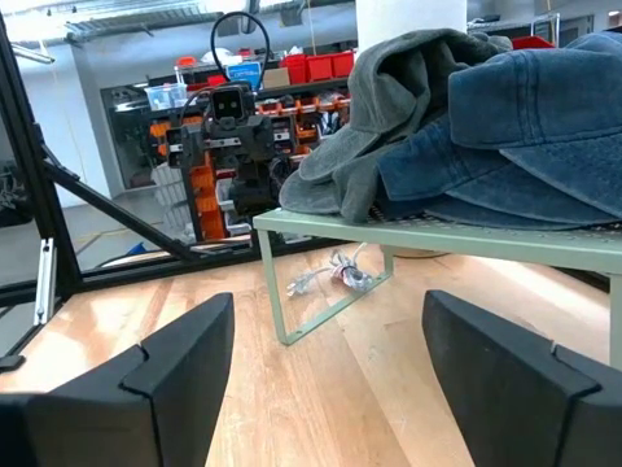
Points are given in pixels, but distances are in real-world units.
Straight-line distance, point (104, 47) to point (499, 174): 226 in.
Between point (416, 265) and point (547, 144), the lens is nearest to point (547, 144).
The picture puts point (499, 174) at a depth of 11 in.
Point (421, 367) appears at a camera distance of 16 in.
